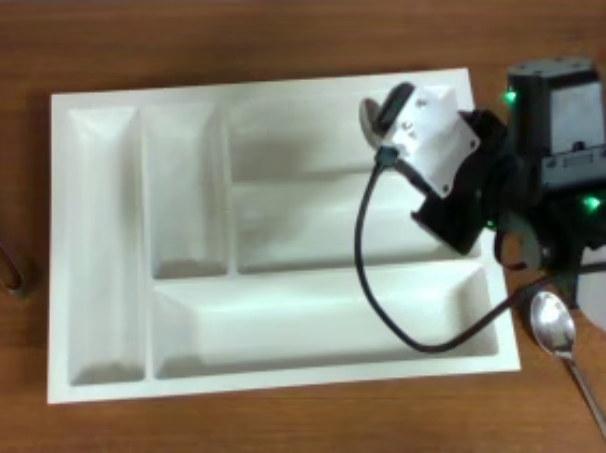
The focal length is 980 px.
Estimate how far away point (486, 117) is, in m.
0.76
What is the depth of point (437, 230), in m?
0.76
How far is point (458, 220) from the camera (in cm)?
77.2
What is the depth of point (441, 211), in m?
0.76
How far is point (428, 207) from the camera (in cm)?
75.4
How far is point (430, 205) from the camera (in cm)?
75.4
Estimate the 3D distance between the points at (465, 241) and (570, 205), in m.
0.17
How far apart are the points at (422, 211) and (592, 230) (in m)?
0.18
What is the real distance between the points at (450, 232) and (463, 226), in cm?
1.3
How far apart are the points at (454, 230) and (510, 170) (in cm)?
7.4
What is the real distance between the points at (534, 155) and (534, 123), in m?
0.02
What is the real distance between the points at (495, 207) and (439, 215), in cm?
5.4
